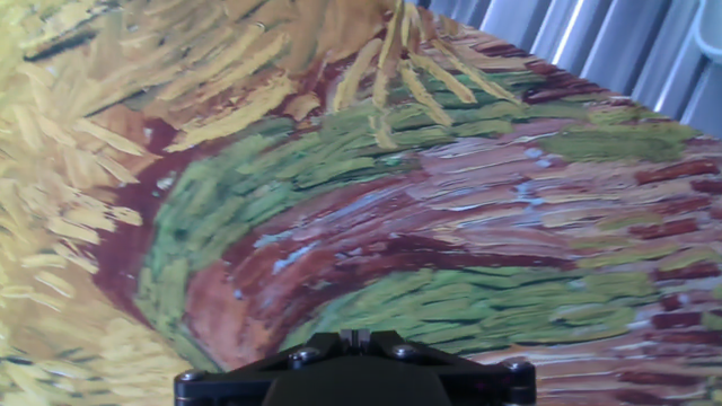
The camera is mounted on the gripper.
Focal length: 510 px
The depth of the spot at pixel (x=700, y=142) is 36.2 cm.
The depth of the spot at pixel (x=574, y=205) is 36.8 cm.
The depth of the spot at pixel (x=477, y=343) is 37.6 cm.
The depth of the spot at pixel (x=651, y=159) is 36.4 cm.
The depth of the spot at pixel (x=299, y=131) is 37.9 cm.
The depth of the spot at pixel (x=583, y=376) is 37.2 cm.
